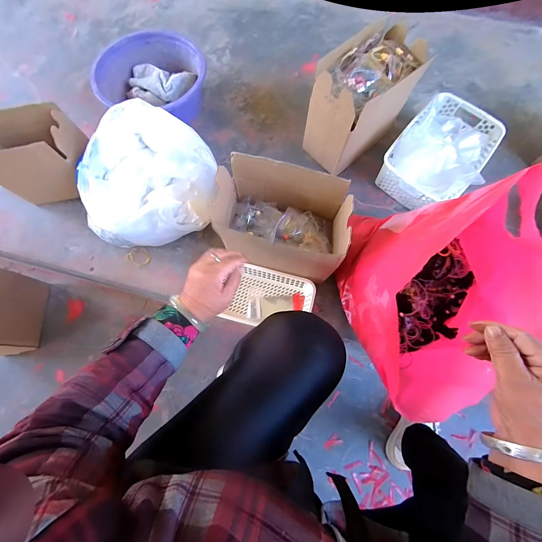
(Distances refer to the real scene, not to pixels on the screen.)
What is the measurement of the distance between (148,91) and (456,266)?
2.896 ft

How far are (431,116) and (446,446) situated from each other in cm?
75.5

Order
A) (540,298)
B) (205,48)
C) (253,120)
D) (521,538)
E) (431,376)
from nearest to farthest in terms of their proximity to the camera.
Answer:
(521,538), (540,298), (431,376), (253,120), (205,48)

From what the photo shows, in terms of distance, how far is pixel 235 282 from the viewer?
0.392 metres

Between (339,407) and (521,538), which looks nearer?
(521,538)

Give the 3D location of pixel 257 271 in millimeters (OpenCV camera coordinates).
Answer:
(-31, 2, 606)

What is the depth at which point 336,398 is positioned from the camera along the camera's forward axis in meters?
0.726

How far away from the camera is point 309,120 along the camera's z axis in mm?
638

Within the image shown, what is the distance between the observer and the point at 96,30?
2.874 feet

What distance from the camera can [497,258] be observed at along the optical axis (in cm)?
44.2

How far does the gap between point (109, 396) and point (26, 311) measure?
68.3 centimetres

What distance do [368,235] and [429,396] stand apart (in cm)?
32.5

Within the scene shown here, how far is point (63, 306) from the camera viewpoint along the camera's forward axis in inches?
32.17

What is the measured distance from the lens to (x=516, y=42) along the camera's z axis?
89.3 centimetres

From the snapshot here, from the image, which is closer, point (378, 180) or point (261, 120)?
point (378, 180)

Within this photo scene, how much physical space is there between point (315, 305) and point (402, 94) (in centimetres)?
51.6

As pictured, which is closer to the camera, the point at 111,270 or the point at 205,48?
the point at 111,270

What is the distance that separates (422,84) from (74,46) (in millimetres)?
1123

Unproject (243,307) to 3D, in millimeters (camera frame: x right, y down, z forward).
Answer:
(-64, 85, 611)

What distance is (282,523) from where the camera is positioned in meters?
0.211

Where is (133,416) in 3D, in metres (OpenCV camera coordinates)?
(-0.164, 0.174, 0.312)

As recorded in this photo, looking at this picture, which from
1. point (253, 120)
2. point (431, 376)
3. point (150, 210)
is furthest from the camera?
point (253, 120)

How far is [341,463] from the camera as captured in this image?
691 mm
